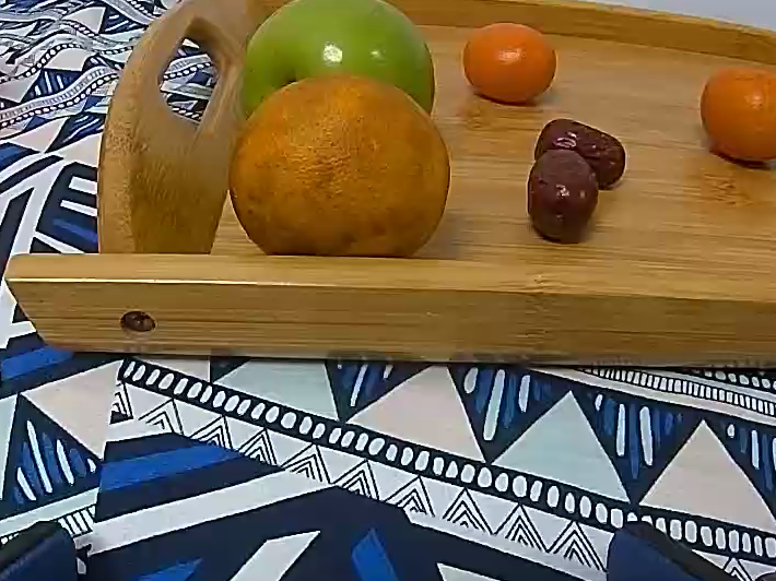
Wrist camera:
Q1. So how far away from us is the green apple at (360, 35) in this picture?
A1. around 8.4 in

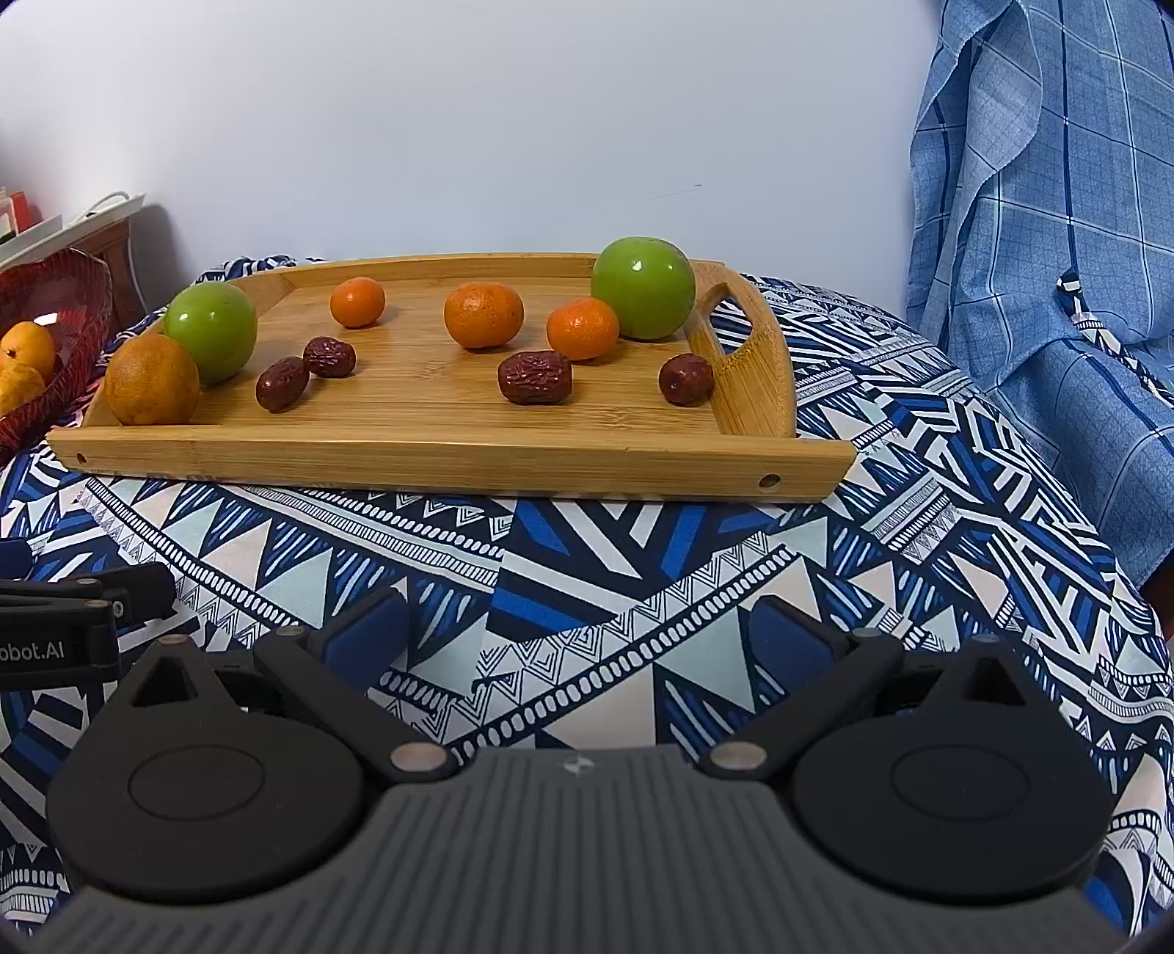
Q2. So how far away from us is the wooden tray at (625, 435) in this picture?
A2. around 7.1 in

